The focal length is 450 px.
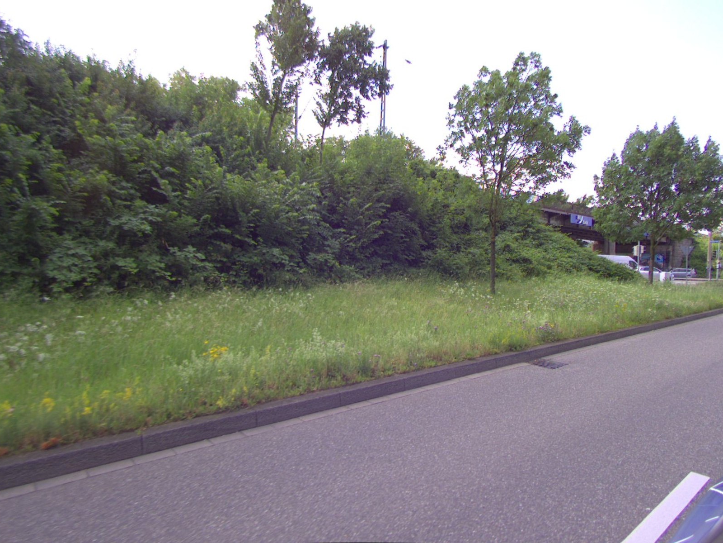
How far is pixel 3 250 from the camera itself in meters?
8.37

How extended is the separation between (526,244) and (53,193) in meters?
21.4

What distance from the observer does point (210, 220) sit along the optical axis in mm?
11236

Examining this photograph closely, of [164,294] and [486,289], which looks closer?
[164,294]

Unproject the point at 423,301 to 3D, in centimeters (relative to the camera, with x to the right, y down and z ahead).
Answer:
(166, 76, 1199)

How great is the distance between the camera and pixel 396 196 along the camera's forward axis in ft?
52.2

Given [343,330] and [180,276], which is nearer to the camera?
[343,330]

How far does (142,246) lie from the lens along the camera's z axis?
1036 cm

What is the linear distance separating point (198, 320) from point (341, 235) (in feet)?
24.1

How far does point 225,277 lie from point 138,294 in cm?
215

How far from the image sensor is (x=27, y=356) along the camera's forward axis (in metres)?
5.18

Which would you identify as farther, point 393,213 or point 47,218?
point 393,213

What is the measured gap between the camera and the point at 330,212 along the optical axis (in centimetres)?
1487

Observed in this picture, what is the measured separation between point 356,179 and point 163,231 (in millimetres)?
6111

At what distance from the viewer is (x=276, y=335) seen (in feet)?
23.5

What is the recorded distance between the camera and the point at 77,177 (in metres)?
9.16

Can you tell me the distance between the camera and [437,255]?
1633cm

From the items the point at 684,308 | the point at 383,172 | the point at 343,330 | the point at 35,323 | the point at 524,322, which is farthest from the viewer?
the point at 383,172

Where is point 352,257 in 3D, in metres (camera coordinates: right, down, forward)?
(-0.28, -0.43, 14.05)

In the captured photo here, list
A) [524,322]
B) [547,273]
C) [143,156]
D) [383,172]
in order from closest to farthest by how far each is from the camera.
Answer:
[524,322] → [143,156] → [383,172] → [547,273]

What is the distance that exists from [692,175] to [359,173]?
56.6 ft

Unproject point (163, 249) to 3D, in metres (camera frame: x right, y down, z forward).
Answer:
(-4.09, -0.45, 9.26)

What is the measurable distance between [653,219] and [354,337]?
25.9 m
